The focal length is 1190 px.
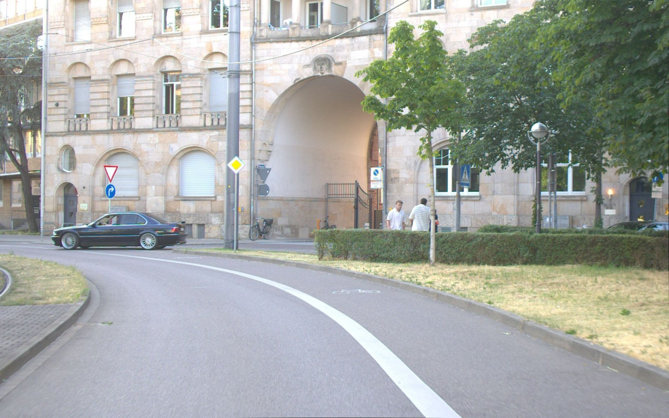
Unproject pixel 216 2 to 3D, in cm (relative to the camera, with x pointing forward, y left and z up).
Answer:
(5942, 576, 999)

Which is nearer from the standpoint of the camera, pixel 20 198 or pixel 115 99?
pixel 115 99

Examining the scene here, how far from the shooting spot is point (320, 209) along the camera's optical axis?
6201 cm

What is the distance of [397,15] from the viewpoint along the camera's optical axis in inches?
2159

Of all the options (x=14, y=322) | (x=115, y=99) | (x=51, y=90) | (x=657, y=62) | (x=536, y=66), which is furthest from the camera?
(x=51, y=90)

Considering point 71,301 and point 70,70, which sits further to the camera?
point 70,70

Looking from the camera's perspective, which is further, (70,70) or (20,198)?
(20,198)

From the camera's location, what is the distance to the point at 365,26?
58.6 meters

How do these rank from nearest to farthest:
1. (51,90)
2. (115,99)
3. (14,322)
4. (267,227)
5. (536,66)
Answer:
1. (14,322)
2. (536,66)
3. (267,227)
4. (115,99)
5. (51,90)

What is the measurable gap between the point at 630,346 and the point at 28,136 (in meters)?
55.9

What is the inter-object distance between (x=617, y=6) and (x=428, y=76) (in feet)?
17.6

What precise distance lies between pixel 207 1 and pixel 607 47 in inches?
1509

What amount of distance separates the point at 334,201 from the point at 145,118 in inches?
427

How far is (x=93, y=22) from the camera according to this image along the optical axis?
64.0m

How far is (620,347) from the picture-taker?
13703mm

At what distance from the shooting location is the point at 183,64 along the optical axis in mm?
60426

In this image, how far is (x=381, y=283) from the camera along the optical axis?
87.7 ft

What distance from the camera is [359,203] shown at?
215 feet

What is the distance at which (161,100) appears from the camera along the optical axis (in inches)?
2402

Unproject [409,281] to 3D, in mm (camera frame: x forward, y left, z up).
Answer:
(26766, -1726, -1721)

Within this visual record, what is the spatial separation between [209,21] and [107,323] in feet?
137

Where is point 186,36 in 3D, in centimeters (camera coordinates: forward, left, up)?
(6084, 742, 854)

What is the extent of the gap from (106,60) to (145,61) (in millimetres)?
2650
